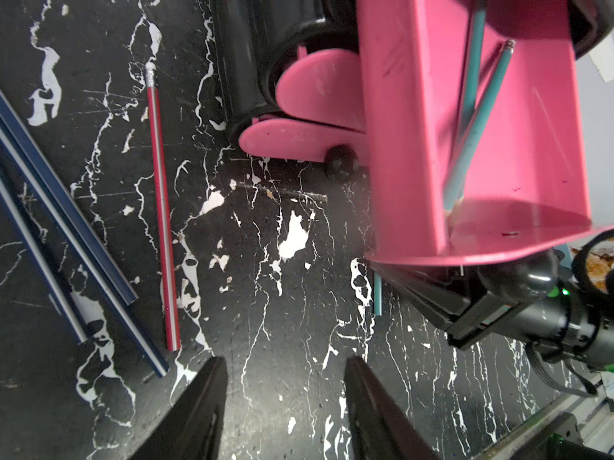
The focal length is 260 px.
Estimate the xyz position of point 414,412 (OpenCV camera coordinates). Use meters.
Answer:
(0.103, 0.166, 0.262)

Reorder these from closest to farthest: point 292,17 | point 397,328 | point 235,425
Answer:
point 292,17 → point 235,425 → point 397,328

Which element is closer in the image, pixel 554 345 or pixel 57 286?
pixel 57 286

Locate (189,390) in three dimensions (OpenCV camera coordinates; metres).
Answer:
(-0.034, 0.043, 0.073)

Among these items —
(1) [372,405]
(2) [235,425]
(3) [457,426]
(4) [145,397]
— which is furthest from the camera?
(3) [457,426]

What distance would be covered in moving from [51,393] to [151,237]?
0.09 meters

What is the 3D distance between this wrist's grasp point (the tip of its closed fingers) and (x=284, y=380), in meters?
0.11

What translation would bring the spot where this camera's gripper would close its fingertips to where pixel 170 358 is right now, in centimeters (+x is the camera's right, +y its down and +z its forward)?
(-7.8, 2.6, 5.9)

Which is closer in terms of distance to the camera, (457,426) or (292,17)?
(292,17)

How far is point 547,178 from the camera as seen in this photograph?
178mm

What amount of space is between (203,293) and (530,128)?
244 mm

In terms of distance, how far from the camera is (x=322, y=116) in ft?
0.55

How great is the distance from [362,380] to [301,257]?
141mm

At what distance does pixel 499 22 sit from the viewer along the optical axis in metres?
0.18

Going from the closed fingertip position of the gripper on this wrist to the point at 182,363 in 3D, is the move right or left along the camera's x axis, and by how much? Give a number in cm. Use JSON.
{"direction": "left", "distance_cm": 7.2}

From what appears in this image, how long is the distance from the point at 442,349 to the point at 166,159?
333 millimetres

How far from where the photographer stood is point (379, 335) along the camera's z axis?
0.840 ft

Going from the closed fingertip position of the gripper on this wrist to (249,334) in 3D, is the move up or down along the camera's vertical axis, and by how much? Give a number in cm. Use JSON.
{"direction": "down", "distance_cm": 2.2}

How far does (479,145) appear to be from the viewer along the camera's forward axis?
0.17m

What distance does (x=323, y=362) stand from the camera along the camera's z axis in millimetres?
215

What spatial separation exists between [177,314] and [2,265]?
9.0 cm

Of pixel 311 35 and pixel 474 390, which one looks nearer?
pixel 311 35

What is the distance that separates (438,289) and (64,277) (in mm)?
249

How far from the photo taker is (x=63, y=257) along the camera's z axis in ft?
0.44

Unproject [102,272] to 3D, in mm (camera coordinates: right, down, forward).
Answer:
(-118, 23, 141)

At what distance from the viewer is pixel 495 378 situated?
13.97 inches

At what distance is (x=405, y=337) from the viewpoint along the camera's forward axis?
27.6cm
